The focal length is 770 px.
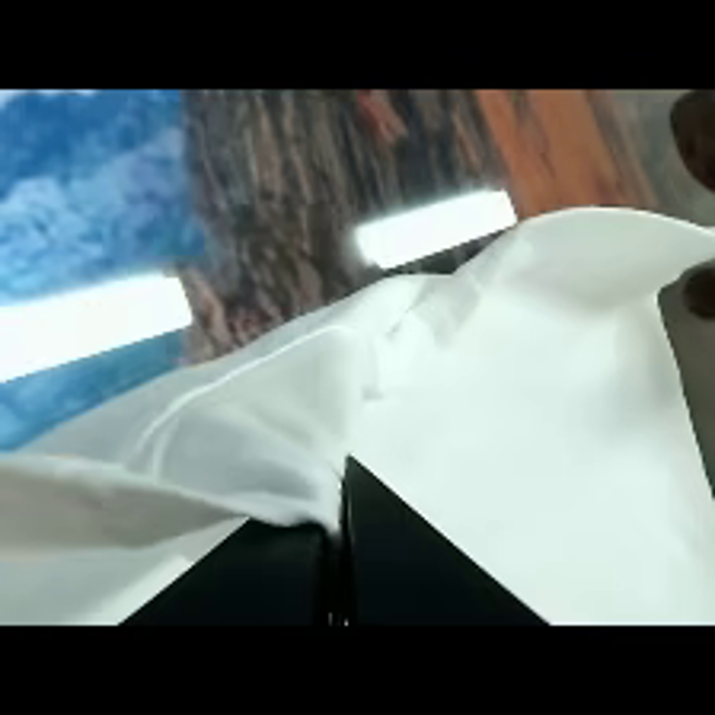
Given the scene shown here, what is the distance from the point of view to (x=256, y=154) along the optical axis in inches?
15.75

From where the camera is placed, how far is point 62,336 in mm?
316

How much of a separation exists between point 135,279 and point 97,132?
69 millimetres

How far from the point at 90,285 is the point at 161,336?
3.7 centimetres

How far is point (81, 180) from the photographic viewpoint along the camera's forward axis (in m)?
0.334

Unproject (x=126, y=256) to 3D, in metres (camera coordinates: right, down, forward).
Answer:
(-0.092, -0.050, 0.340)

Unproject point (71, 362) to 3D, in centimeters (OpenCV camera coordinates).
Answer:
(-10.8, -0.3, 31.6)

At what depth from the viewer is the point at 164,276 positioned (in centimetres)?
35.0

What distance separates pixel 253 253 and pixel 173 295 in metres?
0.054

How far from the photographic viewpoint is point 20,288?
0.310 metres

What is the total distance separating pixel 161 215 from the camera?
0.356 m

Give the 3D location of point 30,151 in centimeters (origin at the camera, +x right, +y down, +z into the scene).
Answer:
(-12.8, -9.2, 32.3)

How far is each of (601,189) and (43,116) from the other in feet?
1.543

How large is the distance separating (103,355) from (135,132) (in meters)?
0.109

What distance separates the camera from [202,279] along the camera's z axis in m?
0.363

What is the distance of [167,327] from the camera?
34.6cm

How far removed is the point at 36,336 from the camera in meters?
0.309

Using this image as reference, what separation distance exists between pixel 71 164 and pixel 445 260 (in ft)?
0.790
